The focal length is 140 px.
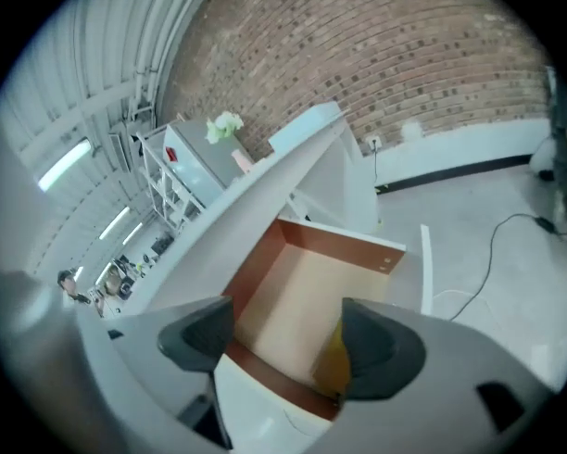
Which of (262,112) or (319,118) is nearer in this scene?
(319,118)

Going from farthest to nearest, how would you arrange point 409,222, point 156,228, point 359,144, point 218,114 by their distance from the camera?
point 156,228 > point 218,114 > point 359,144 > point 409,222

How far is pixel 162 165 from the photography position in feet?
3.921

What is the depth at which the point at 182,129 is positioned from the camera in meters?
0.907

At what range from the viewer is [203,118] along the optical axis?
3.439 feet

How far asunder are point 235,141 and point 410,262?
69.11 inches

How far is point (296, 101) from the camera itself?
0.902 metres

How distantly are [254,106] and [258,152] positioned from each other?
1.562 ft

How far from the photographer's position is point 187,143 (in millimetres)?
938

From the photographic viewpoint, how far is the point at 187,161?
104.4cm

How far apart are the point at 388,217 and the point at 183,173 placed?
6.091 feet

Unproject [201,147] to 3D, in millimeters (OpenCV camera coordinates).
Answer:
(-713, -687, 1027)

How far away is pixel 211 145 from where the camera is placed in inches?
43.19

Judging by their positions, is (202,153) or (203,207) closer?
(202,153)

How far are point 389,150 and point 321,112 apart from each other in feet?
2.746

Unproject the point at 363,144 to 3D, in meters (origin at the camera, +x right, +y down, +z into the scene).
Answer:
(0.620, -0.649, 0.908)

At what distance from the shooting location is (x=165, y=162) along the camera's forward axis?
122.4cm
